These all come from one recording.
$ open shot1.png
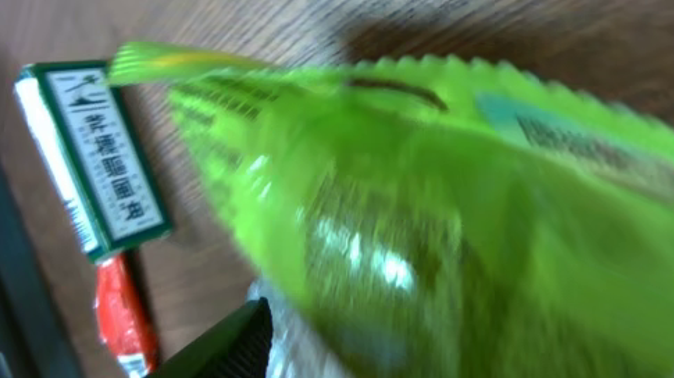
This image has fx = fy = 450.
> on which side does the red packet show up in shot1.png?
left
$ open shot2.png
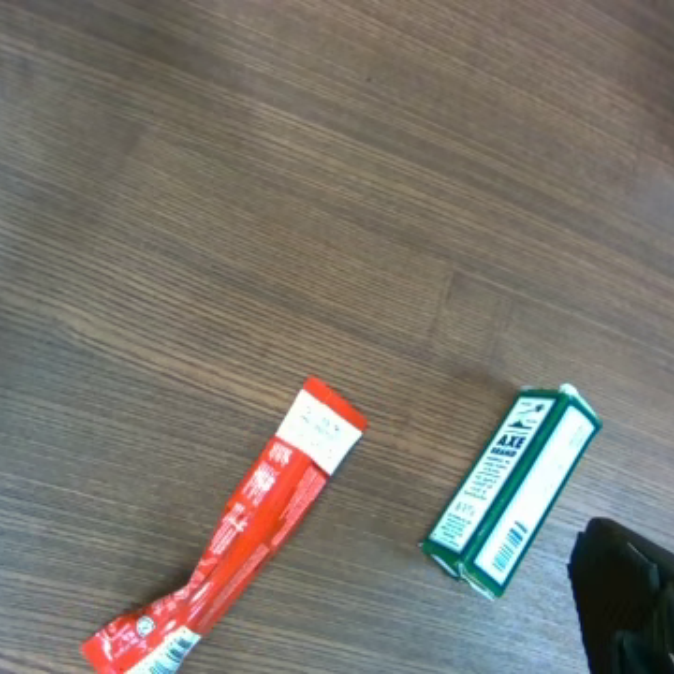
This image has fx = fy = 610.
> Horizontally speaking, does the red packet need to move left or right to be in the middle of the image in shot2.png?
right
